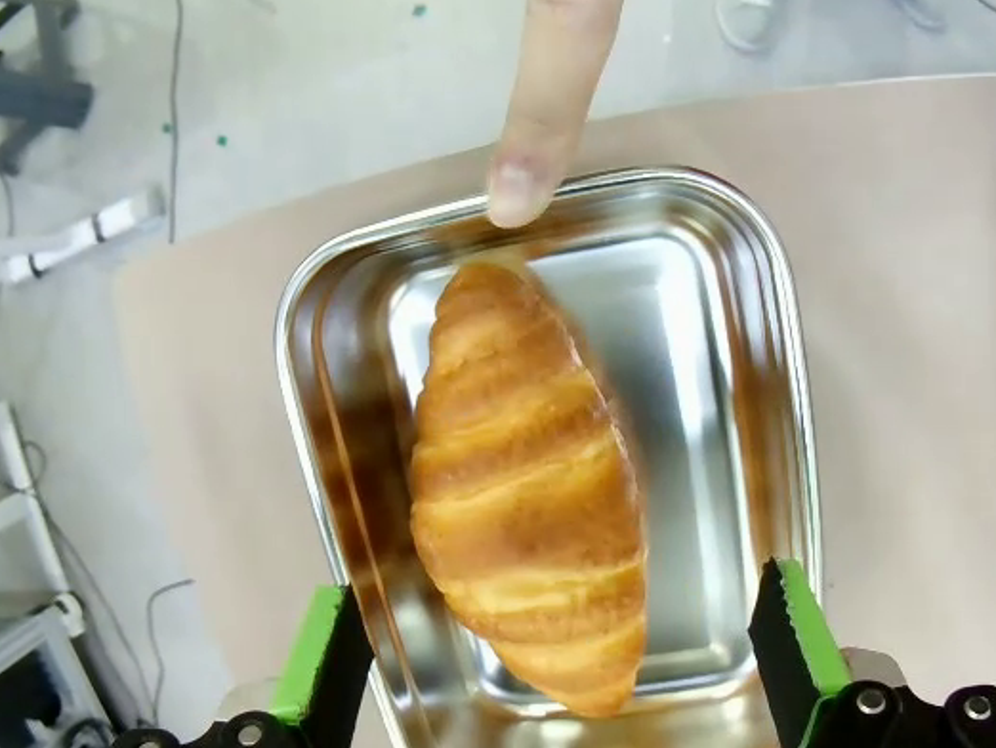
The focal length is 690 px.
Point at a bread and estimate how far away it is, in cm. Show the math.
Pixel: (525, 483)
Edges: (411, 489), (634, 481)
Size in the image = sqrt((634 - 411)**2 + (489 - 481)**2) = 223 px
True size ~ 6.1 cm
Depth = focal length * true size / size in the image = 690 * 6.1 / 223 = 18.9 cm
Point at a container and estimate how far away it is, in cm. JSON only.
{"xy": [325, 418], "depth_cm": 18.5}
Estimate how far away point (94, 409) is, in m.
1.322
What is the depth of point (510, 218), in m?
0.152
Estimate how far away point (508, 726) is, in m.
0.232
